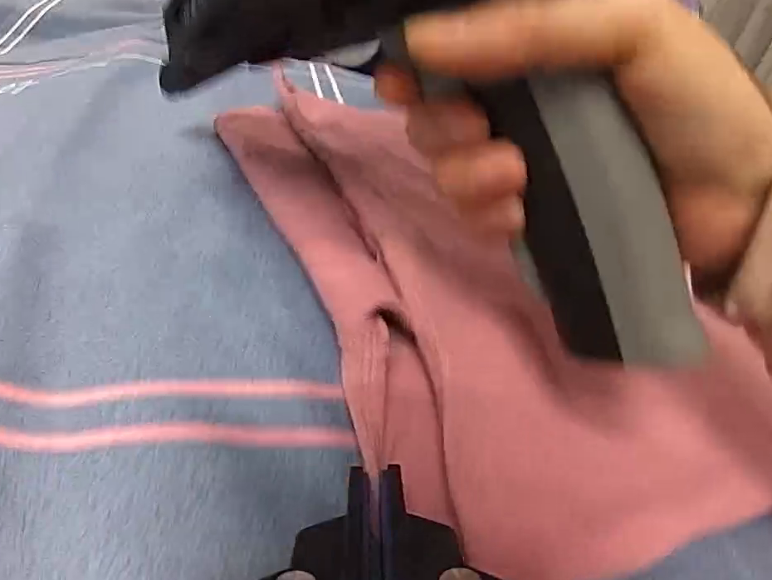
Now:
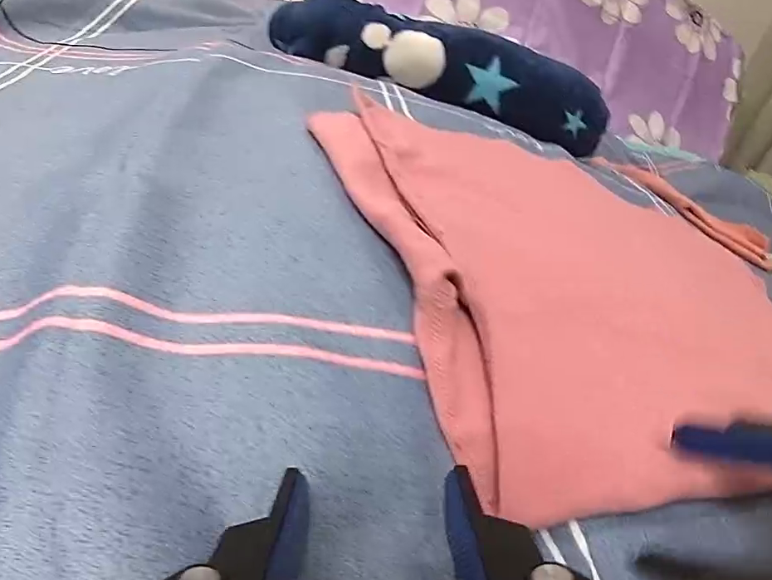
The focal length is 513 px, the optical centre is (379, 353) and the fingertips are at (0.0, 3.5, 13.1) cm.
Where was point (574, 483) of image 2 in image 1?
[552, 551]
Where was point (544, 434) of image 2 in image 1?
[512, 494]
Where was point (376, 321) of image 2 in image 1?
[291, 377]
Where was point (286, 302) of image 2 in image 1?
[177, 366]
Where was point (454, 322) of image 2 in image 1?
[387, 373]
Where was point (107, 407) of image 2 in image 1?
out of view
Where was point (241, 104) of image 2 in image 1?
[145, 113]
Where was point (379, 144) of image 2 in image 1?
[305, 141]
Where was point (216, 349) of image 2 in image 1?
[91, 440]
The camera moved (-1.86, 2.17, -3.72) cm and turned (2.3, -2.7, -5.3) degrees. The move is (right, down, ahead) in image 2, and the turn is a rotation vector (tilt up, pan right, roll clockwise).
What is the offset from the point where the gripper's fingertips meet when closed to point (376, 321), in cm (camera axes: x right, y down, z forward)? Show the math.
In image 1: (291, 377)
Lens distortion: small
With the camera's turn undone = (291, 377) rotated by (-2.3, 2.7, 5.3) degrees = (313, 390)
Disparity in y = 390 - 321 = 69 px
Pixels from centre = 390 - 353 = 37 px
Depth = (focal length * move down - pixels from centre * move ahead) / disparity = (513 * 2.17 - 37 * (-3.72)) / 69 = (1113.21 - (-137.64)) / 69 = 1250.85 / 69 = 18.1 cm
Right of the camera = (x - centre x) * depth / focal length = (376 - 379) * 18.1 / 513 = -0.1 cm
Down from the camera = (y - centre y) * depth / focal length = (321 - 353) * 18.1 / 513 = -1.1 cm
From the fingertips = (right, down, depth) - fingertips = (-0.1, -1.1, 18.1) - (0.0, 3.5, 13.1) = (-0.1, -4.6, 5.0) cm
Is that point where the fingertips would close? no
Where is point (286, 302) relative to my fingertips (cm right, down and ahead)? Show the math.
In image 1: (177, 366)
Lens distortion: too large to triangulate
Estimated depth: about 17.5 cm
Right of the camera = (x - centre x) * depth / focal length = (286 - 379) * 17.5 / 513 = -3.2 cm
Down from the camera = (y - centre y) * depth / focal length = (302 - 353) * 17.5 / 513 = -1.7 cm
From the fingertips = (right, down, depth) - fingertips = (-3.2, -1.7, 17.5) - (0.0, 3.5, 13.1) = (-3.2, -5.2, 4.4) cm
Is that point where the fingertips would close? no
